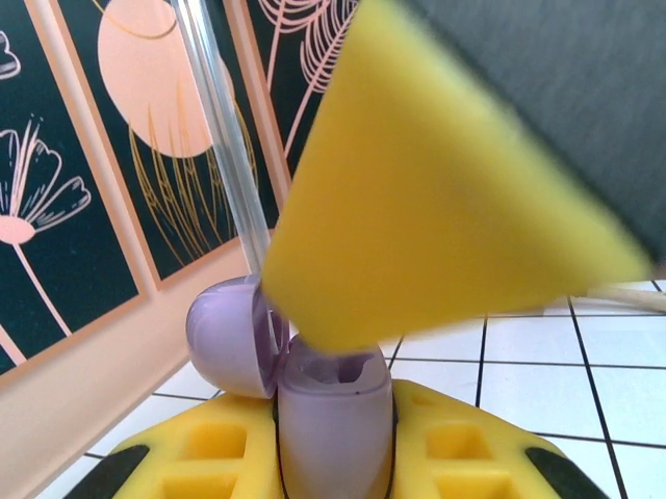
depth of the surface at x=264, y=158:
75.4 centimetres
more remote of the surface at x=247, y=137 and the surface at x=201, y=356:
The surface at x=247, y=137
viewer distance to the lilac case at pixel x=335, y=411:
6.3 centimetres
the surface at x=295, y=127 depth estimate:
71.1 centimetres
